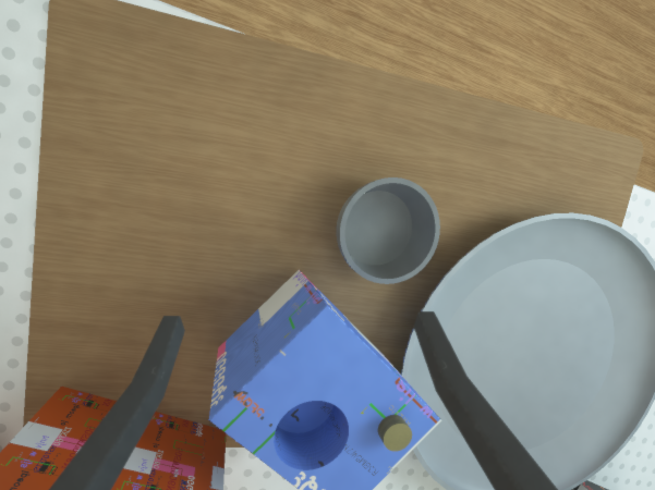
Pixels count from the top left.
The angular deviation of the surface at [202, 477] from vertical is 0 deg.
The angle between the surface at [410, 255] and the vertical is 15 deg.
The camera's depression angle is 73 deg.
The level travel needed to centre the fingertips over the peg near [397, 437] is 9.3 centimeters.
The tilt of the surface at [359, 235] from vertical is 90 deg.
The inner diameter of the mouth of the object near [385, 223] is 6.3 centimeters.
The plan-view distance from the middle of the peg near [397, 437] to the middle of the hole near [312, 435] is 4.3 centimeters.
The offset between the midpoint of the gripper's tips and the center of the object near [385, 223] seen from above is 7.9 centimeters.
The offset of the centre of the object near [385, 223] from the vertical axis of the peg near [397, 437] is 10.1 centimeters.
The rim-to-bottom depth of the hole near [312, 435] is 2.8 centimeters.
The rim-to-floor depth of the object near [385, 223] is 2.3 centimeters.
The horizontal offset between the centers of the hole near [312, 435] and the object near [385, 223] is 11.6 centimeters.
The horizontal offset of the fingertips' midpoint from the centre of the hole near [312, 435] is 7.4 centimeters.
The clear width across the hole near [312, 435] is 3.9 centimeters.
